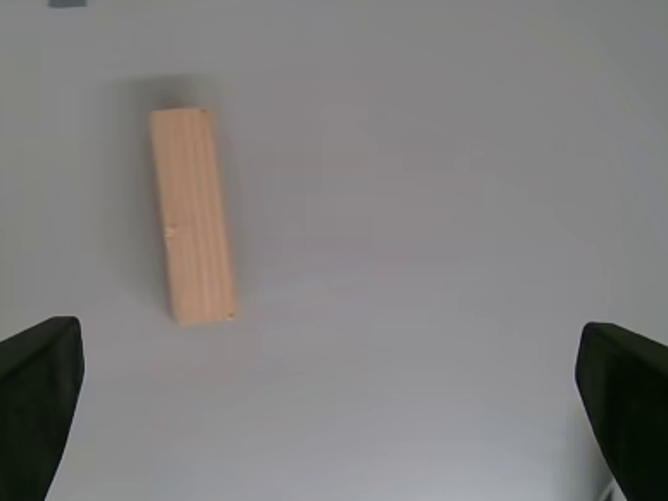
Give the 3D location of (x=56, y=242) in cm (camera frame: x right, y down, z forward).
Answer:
(-17.7, -0.5, 41.6)

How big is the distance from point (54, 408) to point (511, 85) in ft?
1.54

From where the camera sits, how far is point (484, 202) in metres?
0.50

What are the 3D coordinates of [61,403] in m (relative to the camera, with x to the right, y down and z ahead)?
(-0.040, 0.022, 0.095)

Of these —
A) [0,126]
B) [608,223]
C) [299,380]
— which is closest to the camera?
[0,126]

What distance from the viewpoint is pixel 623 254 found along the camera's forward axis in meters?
0.53

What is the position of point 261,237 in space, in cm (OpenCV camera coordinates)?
(-4.9, -0.9, 45.3)

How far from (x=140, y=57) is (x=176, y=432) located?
0.25 metres

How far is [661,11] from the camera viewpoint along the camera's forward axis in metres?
0.54

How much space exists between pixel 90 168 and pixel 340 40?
0.636 feet

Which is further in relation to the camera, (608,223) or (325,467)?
(608,223)

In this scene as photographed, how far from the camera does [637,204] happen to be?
0.53m

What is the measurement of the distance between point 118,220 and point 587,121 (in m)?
0.35

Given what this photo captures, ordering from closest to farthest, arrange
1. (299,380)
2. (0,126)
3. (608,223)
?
(0,126) → (299,380) → (608,223)

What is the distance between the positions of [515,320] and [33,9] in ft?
1.29

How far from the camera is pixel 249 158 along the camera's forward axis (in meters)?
0.45

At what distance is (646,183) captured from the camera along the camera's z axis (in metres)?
0.54

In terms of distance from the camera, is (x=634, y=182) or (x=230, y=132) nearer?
(x=230, y=132)

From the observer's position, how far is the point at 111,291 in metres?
0.42

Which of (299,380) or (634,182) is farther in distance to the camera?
(634,182)

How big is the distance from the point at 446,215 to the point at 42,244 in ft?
0.91

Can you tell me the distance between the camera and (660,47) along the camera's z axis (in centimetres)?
54.2

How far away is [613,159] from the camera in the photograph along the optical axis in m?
0.53
